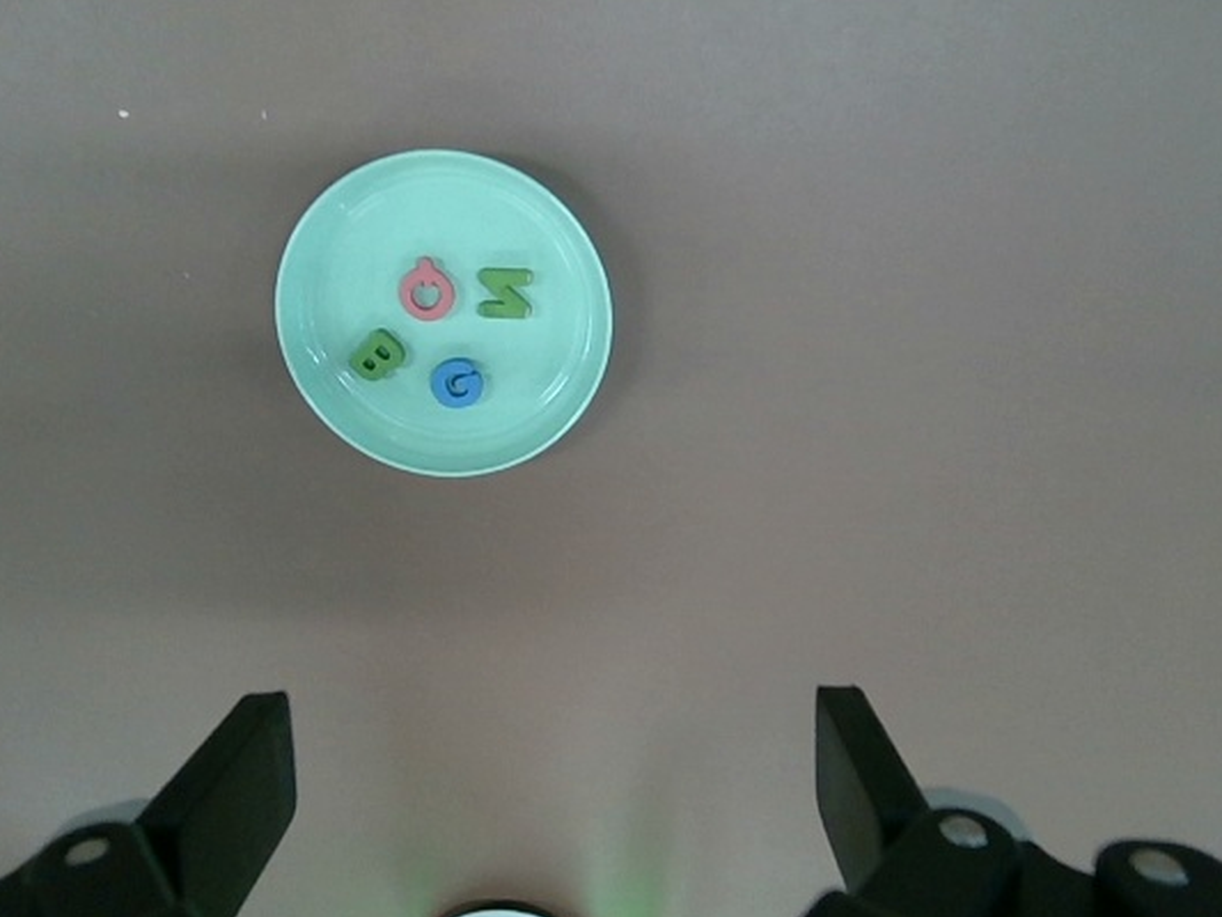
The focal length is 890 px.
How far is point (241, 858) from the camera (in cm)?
12.8
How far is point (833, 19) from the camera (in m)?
0.49
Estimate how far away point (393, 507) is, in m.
0.59
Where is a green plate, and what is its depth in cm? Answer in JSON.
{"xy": [441, 292], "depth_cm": 53.6}
